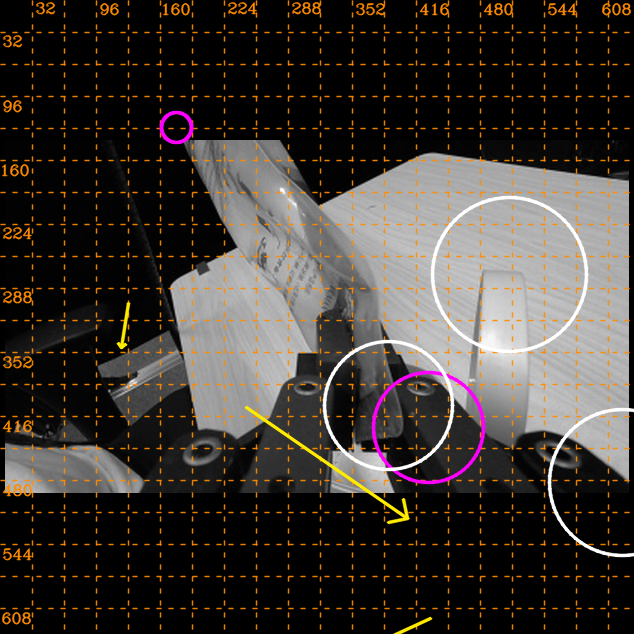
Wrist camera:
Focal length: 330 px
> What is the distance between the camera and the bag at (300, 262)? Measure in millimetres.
It's 134 mm away.
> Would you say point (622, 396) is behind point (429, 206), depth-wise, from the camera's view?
No.
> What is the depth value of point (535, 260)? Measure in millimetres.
About 356 mm from the camera.
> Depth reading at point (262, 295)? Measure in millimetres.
The camera is 472 mm from point (262, 295).
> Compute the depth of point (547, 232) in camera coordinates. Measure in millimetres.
384 mm, roughly.
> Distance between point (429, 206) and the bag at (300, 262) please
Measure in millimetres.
Approximately 448 mm.
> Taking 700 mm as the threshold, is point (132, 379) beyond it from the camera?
Yes.
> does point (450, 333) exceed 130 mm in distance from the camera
Yes.
